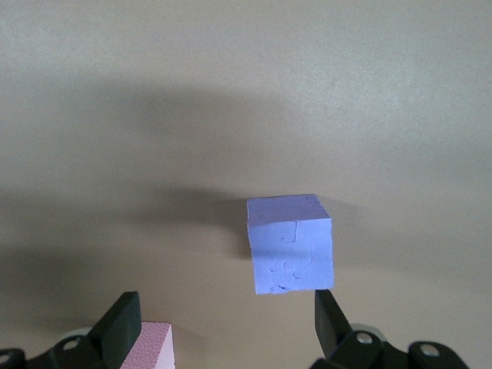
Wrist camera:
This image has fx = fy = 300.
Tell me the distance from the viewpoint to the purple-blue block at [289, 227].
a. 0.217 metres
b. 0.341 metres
a
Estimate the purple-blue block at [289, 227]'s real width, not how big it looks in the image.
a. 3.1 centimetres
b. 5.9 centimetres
b
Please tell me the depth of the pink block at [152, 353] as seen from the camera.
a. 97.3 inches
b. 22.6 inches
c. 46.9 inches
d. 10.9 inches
d
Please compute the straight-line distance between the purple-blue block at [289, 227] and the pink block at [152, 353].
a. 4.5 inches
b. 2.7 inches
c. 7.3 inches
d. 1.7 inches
c
